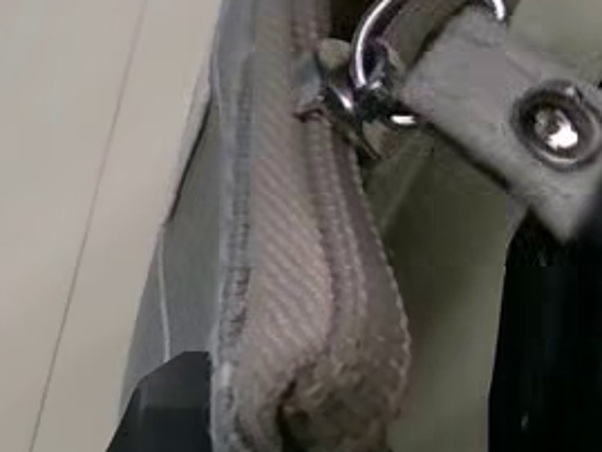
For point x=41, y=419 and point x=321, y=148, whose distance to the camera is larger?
Point x=41, y=419.
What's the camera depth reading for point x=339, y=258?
~6.5 centimetres.
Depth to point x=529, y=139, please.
~7.6 centimetres.
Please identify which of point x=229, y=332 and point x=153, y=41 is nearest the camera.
Point x=229, y=332.
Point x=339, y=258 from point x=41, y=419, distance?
~22.6 centimetres.
